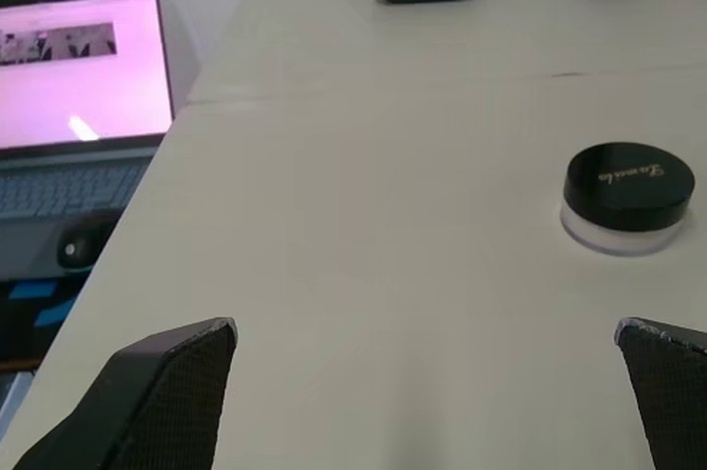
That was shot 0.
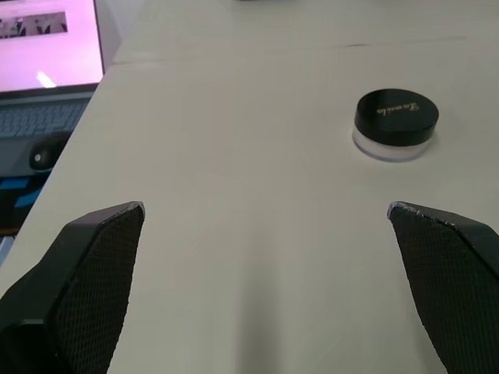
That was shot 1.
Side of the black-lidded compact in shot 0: right.
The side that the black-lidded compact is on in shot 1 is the right.
